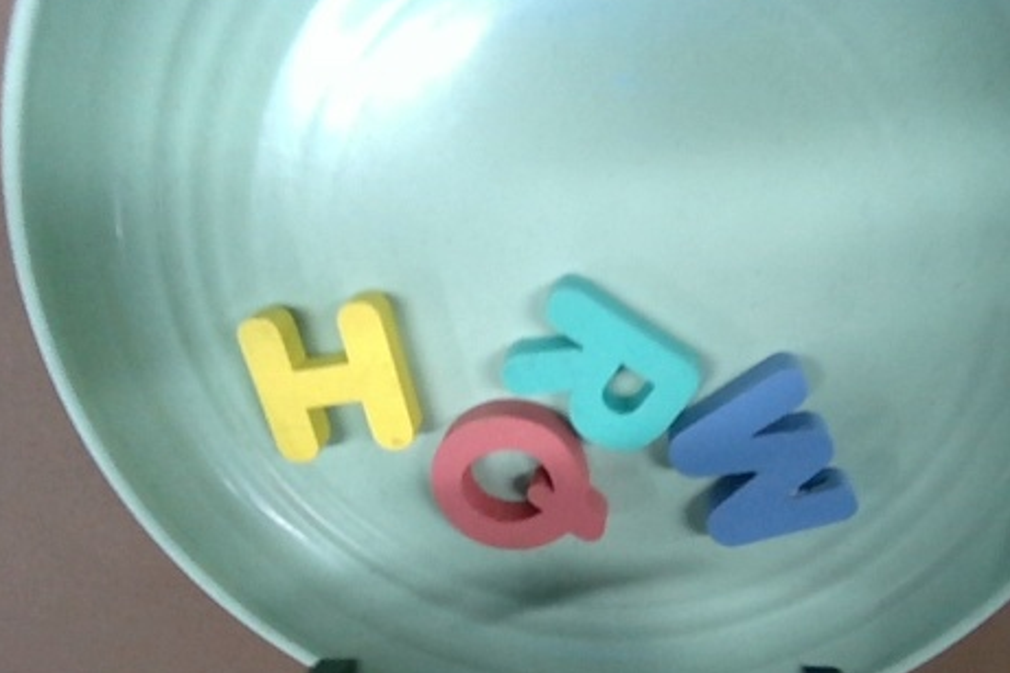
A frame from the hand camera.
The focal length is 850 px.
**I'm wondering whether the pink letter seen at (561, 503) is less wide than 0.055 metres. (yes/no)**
yes

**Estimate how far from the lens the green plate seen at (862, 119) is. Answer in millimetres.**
153 millimetres

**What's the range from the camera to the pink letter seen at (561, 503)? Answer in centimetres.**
17.9 centimetres

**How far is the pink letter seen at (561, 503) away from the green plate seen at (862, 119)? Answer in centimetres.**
9.5 centimetres

